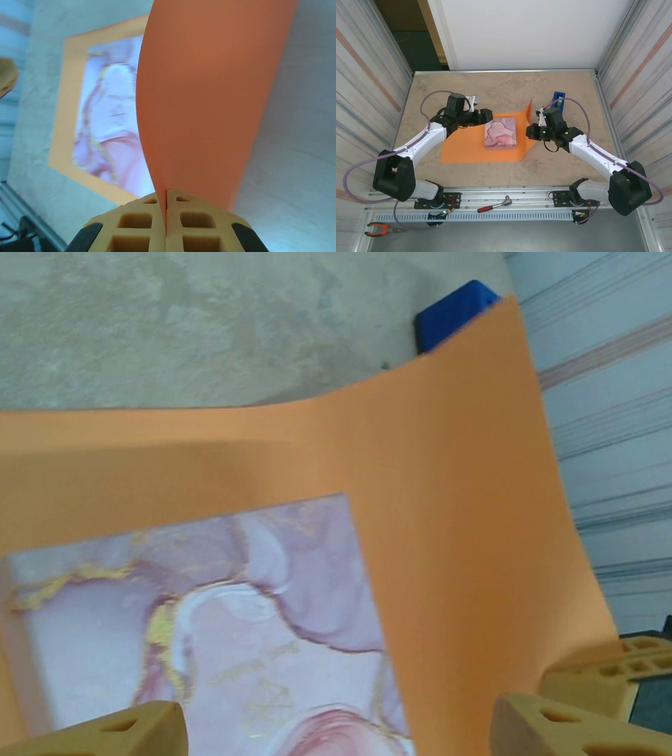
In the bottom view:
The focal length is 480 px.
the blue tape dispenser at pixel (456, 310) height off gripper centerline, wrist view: 7.2 cm up
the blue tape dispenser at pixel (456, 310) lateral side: right
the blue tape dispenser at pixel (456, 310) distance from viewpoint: 41.4 cm
